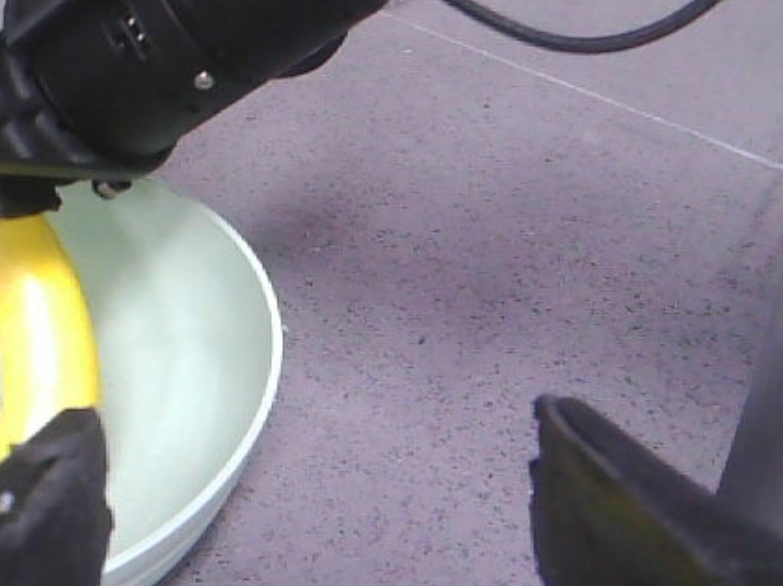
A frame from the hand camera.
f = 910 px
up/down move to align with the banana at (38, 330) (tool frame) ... 7.3 centimetres down
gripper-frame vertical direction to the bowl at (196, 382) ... down
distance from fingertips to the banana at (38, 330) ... 24.0 centimetres
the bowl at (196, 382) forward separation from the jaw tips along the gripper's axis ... 23.0 centimetres
